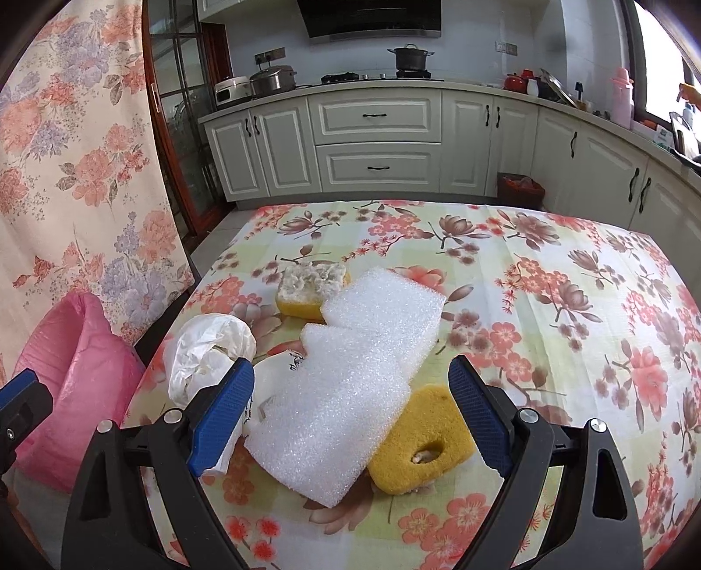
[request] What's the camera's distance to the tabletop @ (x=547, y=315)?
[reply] about 209 millimetres
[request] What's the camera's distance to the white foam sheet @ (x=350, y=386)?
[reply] about 112 millimetres
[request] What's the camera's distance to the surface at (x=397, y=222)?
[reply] about 344 millimetres
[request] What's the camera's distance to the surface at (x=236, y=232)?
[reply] about 1640 millimetres
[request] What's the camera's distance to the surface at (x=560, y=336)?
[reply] about 191 millimetres
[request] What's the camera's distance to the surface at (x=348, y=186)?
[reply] about 1579 millimetres
